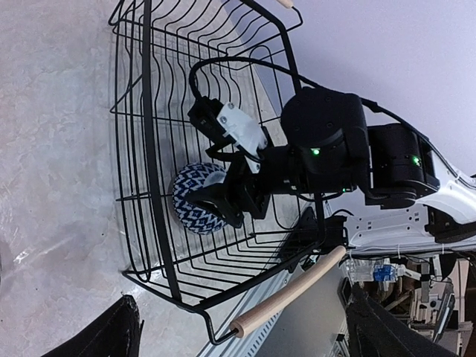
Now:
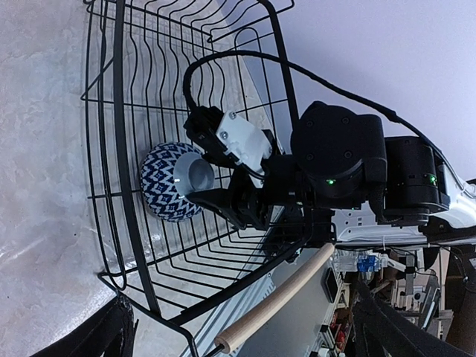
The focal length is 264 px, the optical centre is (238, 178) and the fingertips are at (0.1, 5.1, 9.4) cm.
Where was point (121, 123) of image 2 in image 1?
[151, 135]
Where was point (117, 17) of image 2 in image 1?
[144, 39]
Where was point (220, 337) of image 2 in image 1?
[235, 321]
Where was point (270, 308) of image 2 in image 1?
[282, 299]
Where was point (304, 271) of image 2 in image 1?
[315, 270]
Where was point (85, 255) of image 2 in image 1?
[111, 254]
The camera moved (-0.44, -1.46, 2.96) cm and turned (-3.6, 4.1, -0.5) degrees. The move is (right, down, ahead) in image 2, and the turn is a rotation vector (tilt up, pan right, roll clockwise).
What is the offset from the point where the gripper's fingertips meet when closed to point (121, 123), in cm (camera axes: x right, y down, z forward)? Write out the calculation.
In image 1: (151, 135)
Lens distortion: too large to triangulate
Estimated depth ≈ 17.7 cm
Right of the camera ≈ -8.6 cm
Down from the camera ≈ -4.0 cm
From the fingertips = (right, down, depth) − fingertips = (-8.6, -4.0, 17.7) − (0.1, 5.1, 9.4) = (-8.7, -9.1, 8.3) cm
If I closed now, would that point be between the fingertips? no
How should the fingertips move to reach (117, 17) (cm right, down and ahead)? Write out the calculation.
In image 1: (144, 39)
Lens distortion: too large to triangulate
Estimated depth ≈ 17.5 cm
Right of the camera ≈ -10.2 cm
Down from the camera ≈ -13.5 cm
From the fingertips = (right, down, depth) − fingertips = (-10.2, -13.5, 17.5) − (0.1, 5.1, 9.4) = (-10.3, -18.6, 8.1) cm
If I closed now, would that point be between the fingertips? no
